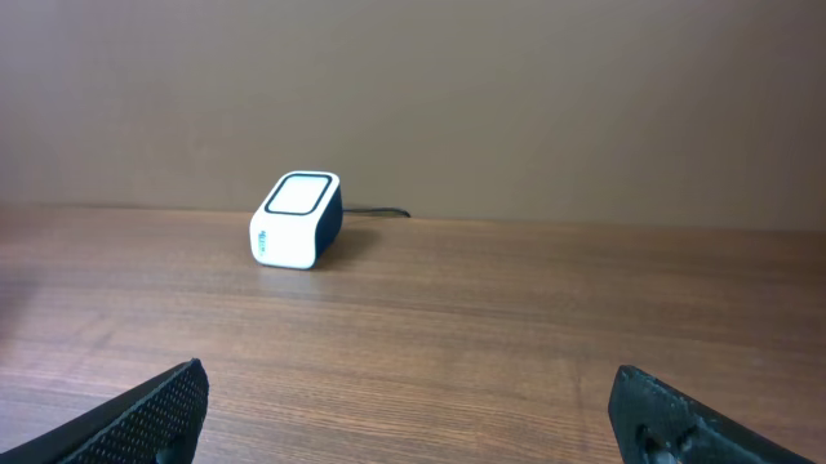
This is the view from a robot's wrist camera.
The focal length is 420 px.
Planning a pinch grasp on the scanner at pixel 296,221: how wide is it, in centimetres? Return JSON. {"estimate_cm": 11.4}
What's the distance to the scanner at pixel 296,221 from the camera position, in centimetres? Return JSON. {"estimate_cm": 50.0}
